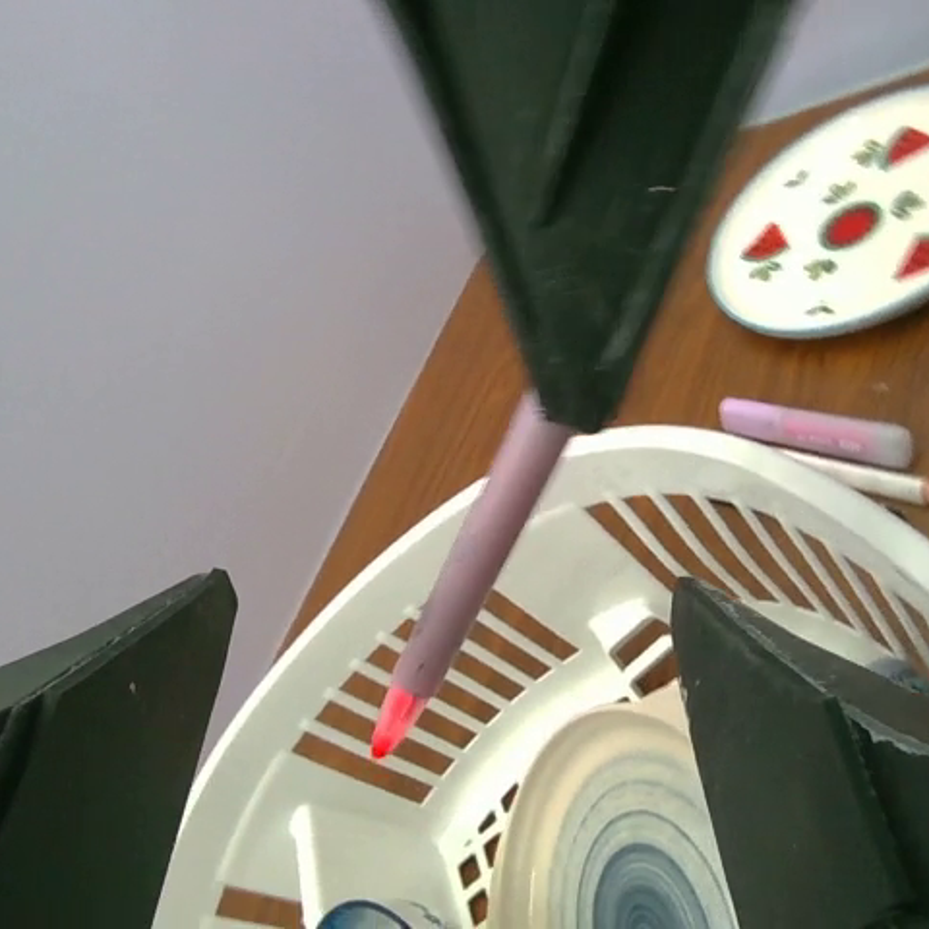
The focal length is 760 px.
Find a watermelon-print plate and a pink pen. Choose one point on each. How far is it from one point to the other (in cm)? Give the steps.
Watermelon-print plate: pixel (889, 202), depth ≈ 49.0 cm
Pink pen: pixel (840, 436), depth ≈ 41.3 cm
Difference across the image ≈ 17.2 cm
Depth difference = 49.0 − 41.3 = 7.7 cm
Total distance = √(difference across the image² + depth difference²) = √(17.2² + 7.7²) = 18.8 cm
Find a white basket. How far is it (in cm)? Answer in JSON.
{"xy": [299, 827], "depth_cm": 41.0}
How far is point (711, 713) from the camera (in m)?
0.122
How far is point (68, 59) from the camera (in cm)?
60.0
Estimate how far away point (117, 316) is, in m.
0.630
